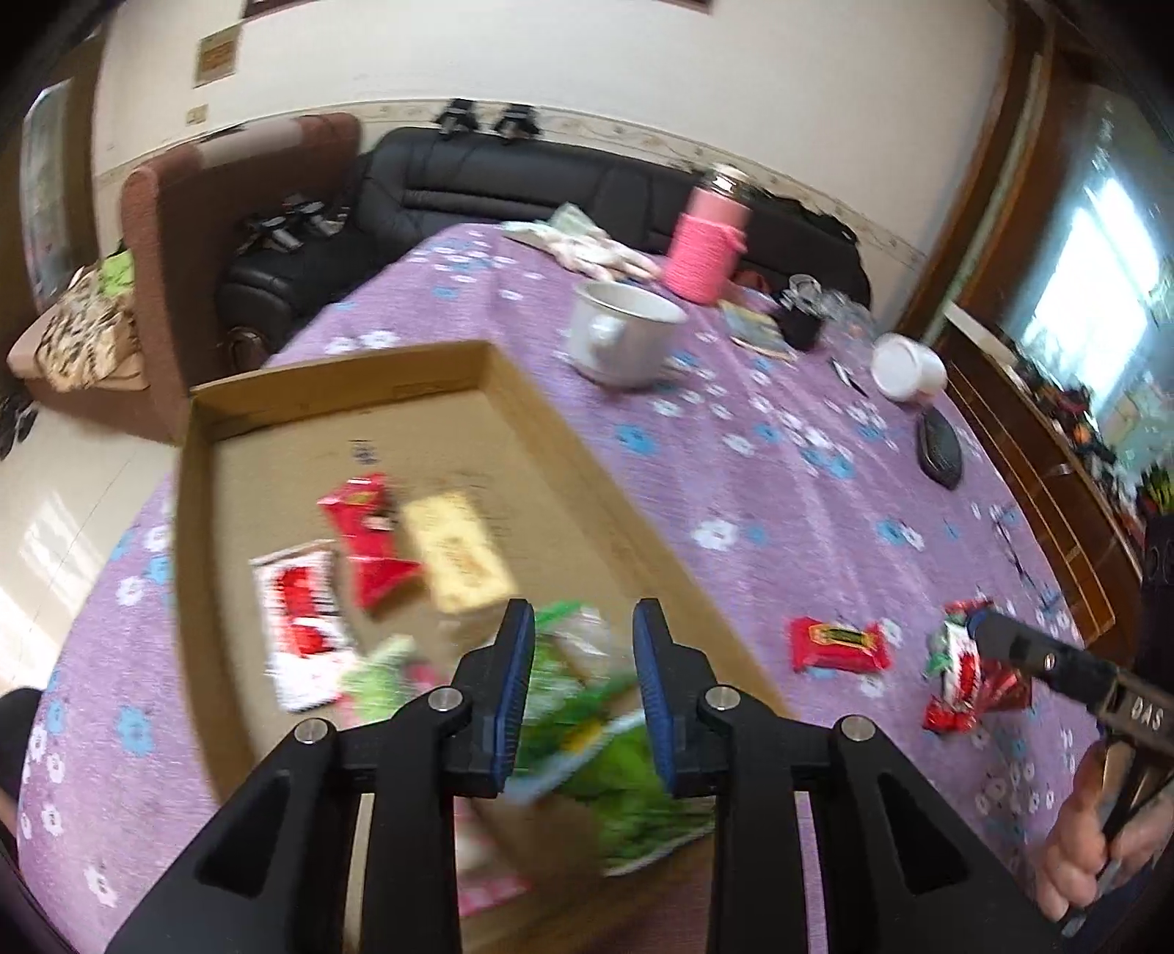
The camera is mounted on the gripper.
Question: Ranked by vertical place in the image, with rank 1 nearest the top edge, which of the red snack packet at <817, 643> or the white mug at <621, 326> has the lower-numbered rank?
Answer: the white mug

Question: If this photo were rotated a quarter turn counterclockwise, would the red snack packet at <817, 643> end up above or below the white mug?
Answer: above

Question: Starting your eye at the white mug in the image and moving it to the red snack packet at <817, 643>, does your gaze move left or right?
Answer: right

